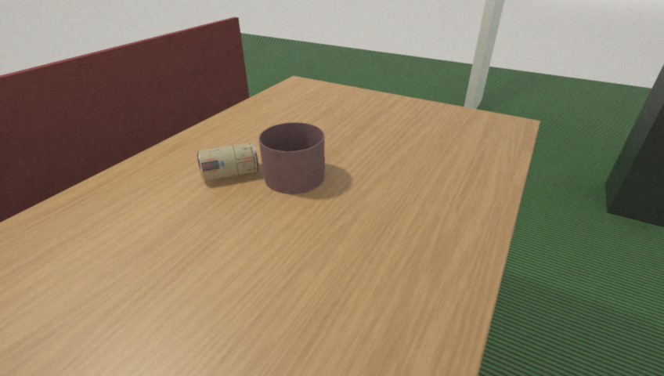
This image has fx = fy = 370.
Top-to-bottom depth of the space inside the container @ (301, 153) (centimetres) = 9.7
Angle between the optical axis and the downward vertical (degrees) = 55
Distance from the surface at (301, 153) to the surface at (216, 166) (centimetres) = 19.4
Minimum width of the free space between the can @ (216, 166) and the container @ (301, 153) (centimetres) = 1.1
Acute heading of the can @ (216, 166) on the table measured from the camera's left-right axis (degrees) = 19
